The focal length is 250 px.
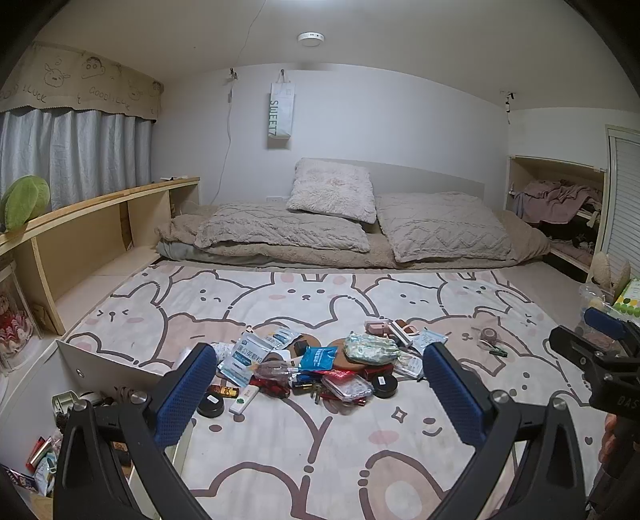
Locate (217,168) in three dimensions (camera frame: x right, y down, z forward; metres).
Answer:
(-0.541, -0.576, 1.169)

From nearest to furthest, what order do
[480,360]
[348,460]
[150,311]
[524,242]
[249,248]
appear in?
1. [348,460]
2. [480,360]
3. [150,311]
4. [249,248]
5. [524,242]

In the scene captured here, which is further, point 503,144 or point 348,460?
point 503,144

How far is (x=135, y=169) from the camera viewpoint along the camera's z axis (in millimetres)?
958

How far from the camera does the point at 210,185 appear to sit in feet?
3.944

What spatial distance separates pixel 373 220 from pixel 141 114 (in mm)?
1335

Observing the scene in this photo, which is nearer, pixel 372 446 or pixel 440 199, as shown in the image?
pixel 372 446

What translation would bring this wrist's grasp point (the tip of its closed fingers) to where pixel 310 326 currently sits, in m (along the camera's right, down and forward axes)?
(-0.018, 0.091, 0.456)

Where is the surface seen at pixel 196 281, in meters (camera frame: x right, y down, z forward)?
(-0.393, 0.024, 0.730)

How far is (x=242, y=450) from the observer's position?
0.907 feet

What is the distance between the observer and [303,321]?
0.609 m

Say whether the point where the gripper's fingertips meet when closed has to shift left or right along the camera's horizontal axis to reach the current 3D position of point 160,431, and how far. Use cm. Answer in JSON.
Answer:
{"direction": "left", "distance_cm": 5.0}

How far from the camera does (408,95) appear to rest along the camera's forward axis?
1.032 metres

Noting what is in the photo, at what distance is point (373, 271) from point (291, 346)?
1.652 feet

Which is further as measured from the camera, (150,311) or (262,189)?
(262,189)

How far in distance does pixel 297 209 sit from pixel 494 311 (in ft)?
2.771

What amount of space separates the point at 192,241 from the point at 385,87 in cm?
124.4

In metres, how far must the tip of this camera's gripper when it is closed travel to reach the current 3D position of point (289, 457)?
0.269

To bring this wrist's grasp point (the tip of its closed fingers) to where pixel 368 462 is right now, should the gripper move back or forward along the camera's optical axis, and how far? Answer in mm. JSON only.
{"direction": "forward", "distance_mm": 135}

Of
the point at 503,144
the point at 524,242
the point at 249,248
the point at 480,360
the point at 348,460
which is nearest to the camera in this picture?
the point at 348,460

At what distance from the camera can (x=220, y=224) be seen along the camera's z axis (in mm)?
868

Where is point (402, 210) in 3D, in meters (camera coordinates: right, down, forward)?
(0.391, -0.295, 1.058)

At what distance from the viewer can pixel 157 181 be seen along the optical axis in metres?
1.153

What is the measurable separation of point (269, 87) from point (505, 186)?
5.316ft

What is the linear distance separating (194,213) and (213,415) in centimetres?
95.3

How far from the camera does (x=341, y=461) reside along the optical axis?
270 millimetres

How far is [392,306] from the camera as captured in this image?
26.47 inches
